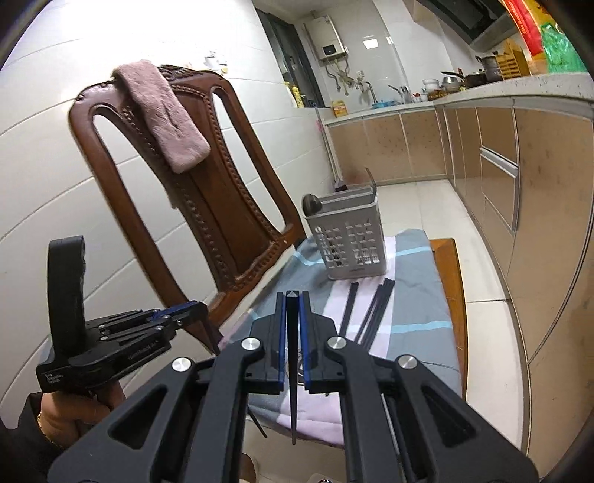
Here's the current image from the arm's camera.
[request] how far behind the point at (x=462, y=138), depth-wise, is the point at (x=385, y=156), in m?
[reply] 1.029 meters
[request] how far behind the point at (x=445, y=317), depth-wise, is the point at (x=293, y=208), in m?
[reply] 0.332 meters
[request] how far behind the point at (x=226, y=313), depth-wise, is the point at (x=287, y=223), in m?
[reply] 0.217 meters
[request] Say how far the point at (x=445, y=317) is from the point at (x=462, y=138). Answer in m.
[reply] 1.332 meters
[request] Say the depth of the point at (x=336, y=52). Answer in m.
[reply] 1.928 meters
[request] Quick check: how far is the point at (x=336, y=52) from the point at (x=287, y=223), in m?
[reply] 2.549 meters
